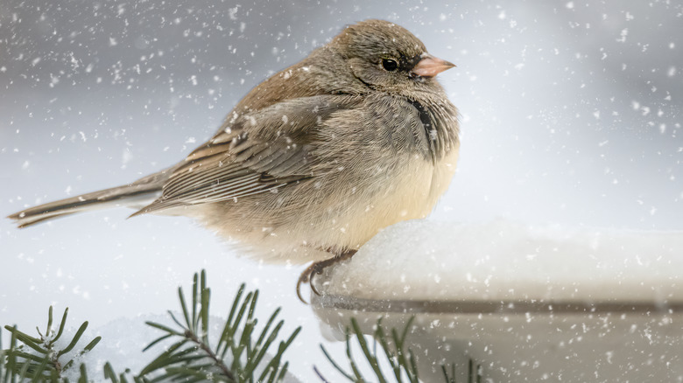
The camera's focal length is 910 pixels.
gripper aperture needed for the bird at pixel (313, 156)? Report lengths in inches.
2.3 in.
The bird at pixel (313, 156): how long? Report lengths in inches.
5.3 in.
